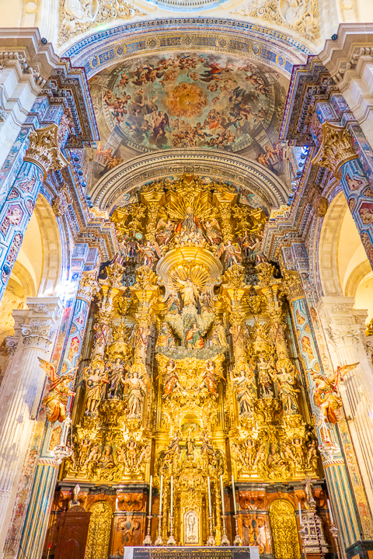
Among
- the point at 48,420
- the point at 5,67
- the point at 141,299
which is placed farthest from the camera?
the point at 141,299

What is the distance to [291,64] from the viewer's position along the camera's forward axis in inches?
404

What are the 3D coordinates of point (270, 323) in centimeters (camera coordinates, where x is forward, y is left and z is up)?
(1294, -267, -140)

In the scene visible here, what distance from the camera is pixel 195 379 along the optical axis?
485 inches

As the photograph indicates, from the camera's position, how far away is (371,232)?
668 cm

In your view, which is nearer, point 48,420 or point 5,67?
point 5,67

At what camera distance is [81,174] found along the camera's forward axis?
470 inches

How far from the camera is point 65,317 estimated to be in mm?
10570

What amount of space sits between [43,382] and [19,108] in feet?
19.0

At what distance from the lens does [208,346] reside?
13281mm

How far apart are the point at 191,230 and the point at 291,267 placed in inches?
194

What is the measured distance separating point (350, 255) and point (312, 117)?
4.74 metres

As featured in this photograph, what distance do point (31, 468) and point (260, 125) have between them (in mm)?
12312

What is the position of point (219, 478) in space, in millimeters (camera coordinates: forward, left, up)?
(10742, -876, -5286)

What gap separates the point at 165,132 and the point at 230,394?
9.65m

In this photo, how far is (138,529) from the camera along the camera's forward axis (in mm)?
10000

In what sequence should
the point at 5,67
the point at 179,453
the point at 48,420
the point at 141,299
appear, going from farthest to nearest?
the point at 141,299
the point at 179,453
the point at 48,420
the point at 5,67

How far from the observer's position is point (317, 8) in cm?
952

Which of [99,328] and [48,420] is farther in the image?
[99,328]

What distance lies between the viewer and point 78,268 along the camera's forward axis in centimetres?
1167

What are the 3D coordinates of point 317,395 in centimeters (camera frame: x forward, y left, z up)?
(932, -301, -267)

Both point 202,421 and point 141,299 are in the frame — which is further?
point 141,299

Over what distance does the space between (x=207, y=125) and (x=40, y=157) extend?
8.57m
